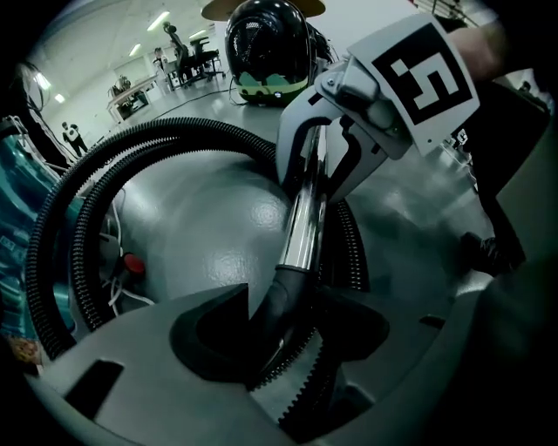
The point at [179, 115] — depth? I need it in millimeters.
Roughly 487 millimeters.
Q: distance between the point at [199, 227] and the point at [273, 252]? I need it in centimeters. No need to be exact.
About 13 centimeters, straight-line.
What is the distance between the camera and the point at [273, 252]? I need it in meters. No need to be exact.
Looks like 0.18 meters.
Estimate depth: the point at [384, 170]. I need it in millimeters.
Somewhere near 265 millimeters.
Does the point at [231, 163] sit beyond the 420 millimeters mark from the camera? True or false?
False.
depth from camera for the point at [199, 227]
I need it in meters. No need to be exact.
Around 0.19 meters.
